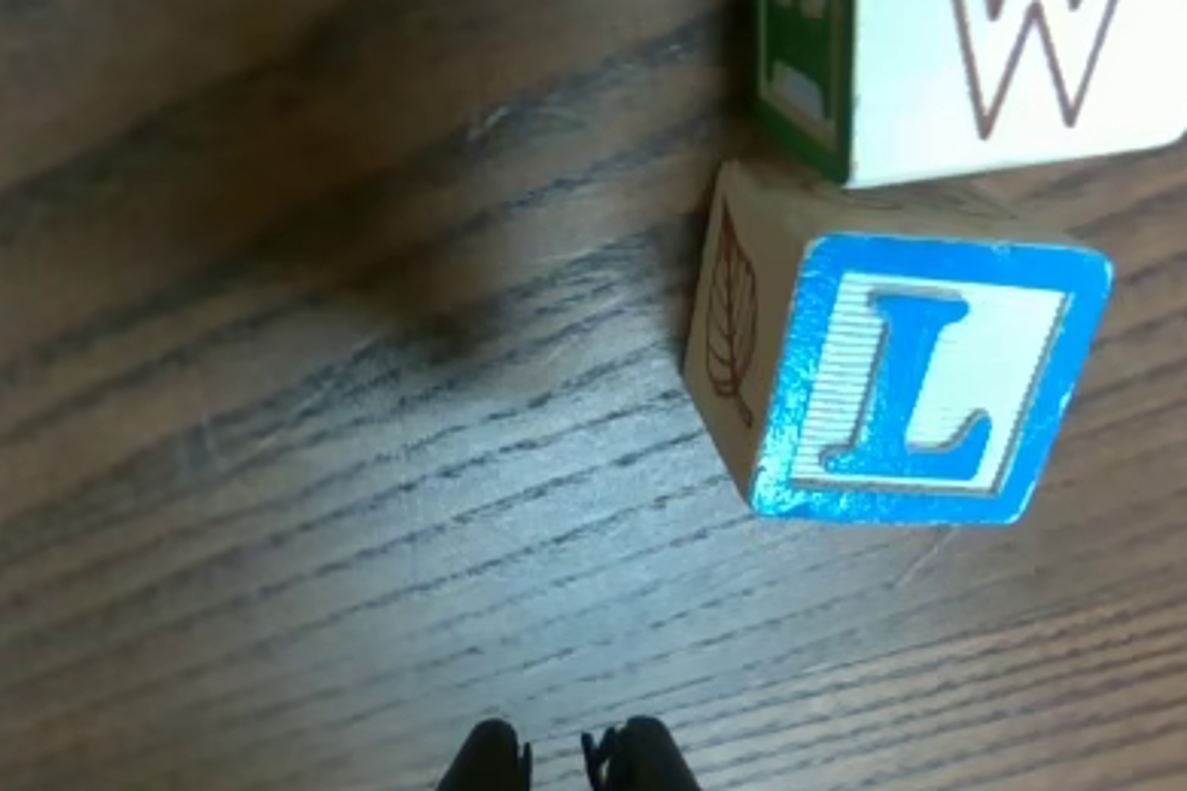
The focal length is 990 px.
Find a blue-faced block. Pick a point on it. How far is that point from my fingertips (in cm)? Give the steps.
Where the fingertips would meet: pixel (541, 771), depth ≈ 9.5 cm
Blue-faced block: pixel (896, 302), depth ≈ 8.8 cm
Forward = object depth - fingertip depth = 8.8 - 9.5 = -0.7 cm
Right of the fingertips ≈ 3.2 cm
Down from the fingertips ≈ -4.4 cm
Total distance = √(forward² + right² + down²) = √((-0.7)² + 3.2² + (-4.4)²) = 5.5 cm
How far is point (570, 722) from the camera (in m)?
0.149
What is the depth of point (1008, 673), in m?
0.153
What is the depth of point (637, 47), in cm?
10.4
